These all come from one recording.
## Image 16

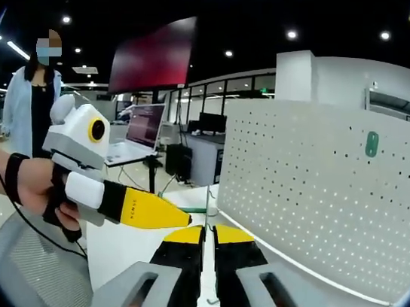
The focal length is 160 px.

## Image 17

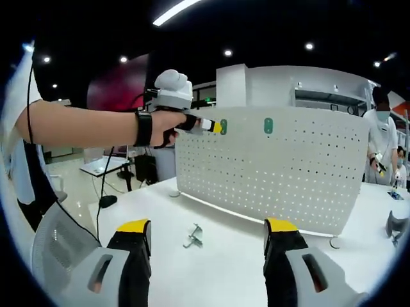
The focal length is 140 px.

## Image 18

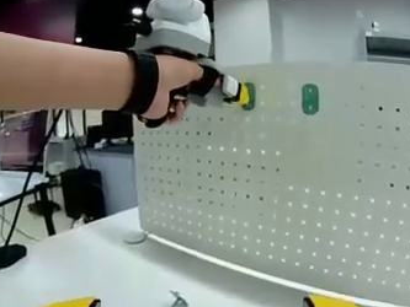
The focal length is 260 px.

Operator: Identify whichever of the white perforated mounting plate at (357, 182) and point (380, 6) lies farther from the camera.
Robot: point (380, 6)
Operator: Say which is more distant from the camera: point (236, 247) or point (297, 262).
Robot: point (236, 247)
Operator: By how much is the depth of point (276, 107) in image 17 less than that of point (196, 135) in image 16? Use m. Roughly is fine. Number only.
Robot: 2.6
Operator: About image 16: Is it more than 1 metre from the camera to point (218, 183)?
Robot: yes
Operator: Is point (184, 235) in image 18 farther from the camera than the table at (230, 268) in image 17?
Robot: yes
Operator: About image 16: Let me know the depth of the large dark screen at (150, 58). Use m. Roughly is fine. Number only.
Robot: 0.6
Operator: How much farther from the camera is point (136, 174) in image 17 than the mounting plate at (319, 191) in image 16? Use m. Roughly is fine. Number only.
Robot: 2.5
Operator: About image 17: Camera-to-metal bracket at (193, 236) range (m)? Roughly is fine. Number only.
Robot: 0.3
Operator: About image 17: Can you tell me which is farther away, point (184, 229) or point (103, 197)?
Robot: point (103, 197)
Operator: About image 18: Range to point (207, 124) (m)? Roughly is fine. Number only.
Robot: 0.5
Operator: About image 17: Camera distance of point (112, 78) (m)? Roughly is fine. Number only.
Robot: 0.6
